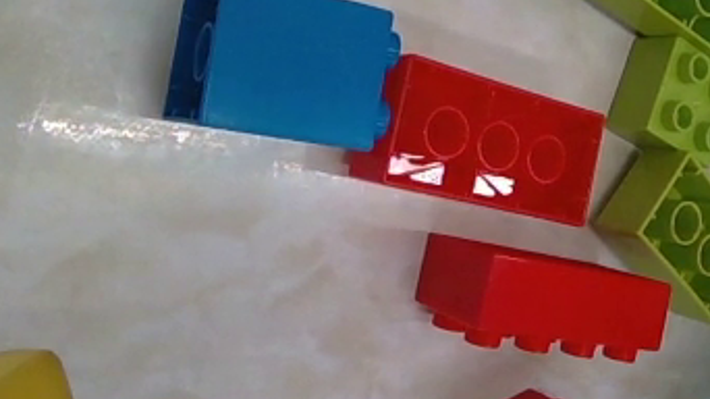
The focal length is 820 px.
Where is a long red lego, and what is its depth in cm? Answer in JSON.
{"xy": [488, 291], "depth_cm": 19.8}
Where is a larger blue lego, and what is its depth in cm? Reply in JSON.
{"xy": [281, 61], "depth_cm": 16.7}
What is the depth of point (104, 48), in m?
0.179
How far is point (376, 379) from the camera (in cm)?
21.6
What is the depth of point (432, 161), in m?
0.198
